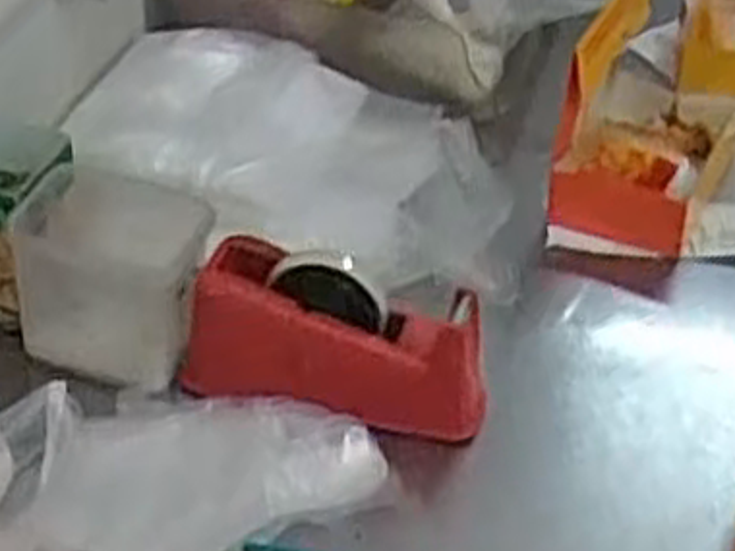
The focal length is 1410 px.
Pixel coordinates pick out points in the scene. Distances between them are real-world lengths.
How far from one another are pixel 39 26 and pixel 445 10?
390 millimetres

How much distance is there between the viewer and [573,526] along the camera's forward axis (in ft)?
2.933

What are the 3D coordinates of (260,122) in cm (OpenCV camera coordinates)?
(-8.5, -12.1, 111.7)

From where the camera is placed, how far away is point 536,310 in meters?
1.057

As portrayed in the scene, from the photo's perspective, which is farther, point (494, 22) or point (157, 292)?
point (494, 22)

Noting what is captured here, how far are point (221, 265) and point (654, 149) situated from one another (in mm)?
379

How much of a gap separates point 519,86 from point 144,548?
0.585 meters

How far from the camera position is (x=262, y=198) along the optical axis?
42.38 inches

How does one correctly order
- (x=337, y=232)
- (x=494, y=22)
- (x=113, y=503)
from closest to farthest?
(x=113, y=503) → (x=337, y=232) → (x=494, y=22)

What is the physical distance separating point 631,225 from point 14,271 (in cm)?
45.8

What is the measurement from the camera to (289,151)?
3.638 ft

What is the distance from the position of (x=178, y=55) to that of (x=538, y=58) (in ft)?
1.063

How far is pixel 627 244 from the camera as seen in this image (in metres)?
1.087

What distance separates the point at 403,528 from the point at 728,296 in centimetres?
32.0

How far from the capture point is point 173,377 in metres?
0.966

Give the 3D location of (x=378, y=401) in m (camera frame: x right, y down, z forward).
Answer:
(0.007, 0.081, 0.927)

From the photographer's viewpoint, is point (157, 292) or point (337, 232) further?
point (337, 232)

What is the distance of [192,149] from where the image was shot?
108.5cm

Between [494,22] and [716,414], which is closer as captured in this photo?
[716,414]

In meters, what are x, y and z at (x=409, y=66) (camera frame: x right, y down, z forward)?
(0.037, -0.184, 1.240)

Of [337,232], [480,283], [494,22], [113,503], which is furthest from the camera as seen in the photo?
[494,22]

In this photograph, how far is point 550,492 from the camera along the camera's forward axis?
91.7 centimetres

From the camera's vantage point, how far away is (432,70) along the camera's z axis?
124.5 centimetres
